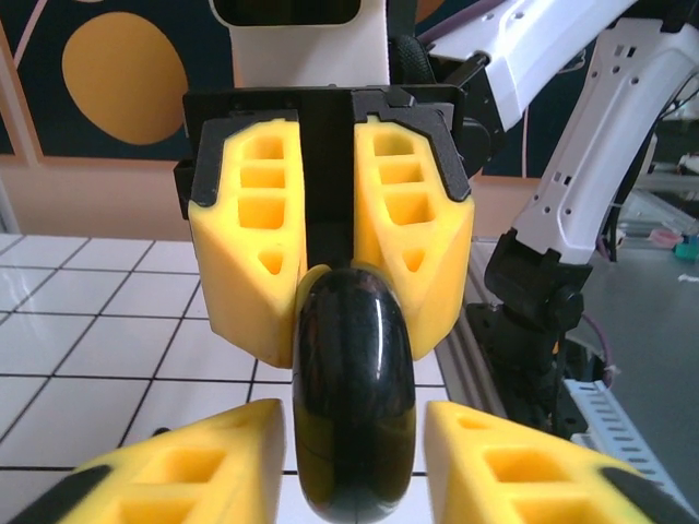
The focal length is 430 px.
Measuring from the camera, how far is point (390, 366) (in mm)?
70

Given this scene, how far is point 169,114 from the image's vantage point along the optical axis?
653mm

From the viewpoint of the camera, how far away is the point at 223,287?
0.303 feet

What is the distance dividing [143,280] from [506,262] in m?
0.462

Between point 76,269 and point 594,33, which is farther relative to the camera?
point 76,269

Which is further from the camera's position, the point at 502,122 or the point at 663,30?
the point at 663,30

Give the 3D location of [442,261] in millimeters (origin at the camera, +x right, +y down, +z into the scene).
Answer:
(20, -1, 90)

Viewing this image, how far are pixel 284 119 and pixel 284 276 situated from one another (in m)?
0.057

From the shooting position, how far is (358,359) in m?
0.068

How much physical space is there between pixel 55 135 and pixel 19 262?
0.206 meters

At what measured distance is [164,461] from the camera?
6.6 cm

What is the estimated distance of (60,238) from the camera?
668mm

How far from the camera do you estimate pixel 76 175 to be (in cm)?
69.2

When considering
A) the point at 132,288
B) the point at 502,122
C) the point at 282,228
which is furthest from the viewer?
the point at 132,288

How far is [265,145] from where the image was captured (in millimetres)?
114

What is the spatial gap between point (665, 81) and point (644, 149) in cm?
6.0

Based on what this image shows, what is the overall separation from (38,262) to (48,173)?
17.4 cm

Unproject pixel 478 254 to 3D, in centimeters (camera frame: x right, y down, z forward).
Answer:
(21.3, -1.5, 70.0)

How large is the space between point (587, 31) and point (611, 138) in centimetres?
10.5

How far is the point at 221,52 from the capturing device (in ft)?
2.016

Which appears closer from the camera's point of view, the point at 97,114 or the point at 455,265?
the point at 455,265

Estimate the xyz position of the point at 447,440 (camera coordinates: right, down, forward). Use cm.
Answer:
(1.7, 3.0, 7.3)

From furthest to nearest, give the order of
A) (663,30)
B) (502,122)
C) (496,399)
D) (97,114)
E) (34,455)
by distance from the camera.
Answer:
(97,114)
(496,399)
(34,455)
(663,30)
(502,122)
